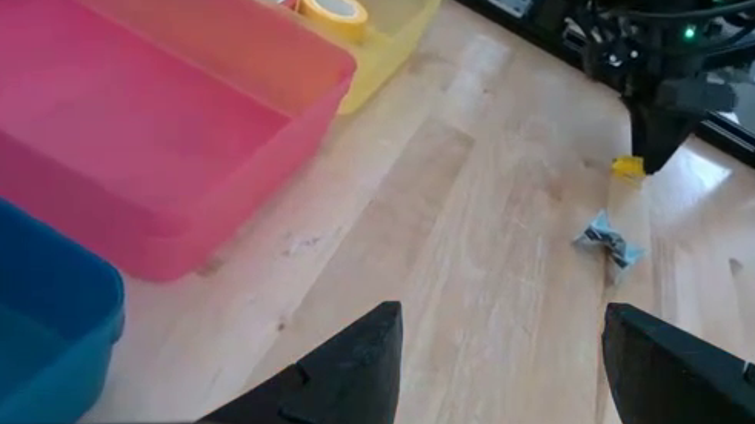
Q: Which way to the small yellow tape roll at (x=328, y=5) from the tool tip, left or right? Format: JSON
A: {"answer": "left"}
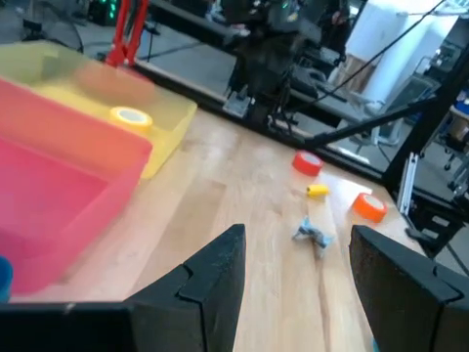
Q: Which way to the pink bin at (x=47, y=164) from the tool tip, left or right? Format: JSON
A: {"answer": "left"}
